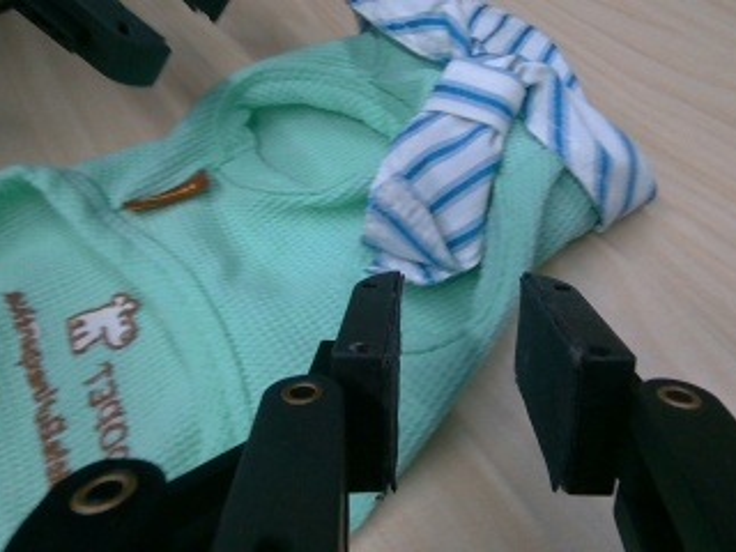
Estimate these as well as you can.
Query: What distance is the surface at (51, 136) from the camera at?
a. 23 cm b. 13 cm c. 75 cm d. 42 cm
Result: a
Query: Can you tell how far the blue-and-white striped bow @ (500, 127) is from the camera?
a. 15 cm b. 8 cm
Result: a
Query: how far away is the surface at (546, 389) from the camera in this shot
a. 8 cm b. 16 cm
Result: a
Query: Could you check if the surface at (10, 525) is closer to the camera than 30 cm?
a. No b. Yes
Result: b
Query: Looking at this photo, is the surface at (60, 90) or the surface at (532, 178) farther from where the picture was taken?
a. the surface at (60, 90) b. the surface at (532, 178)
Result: a
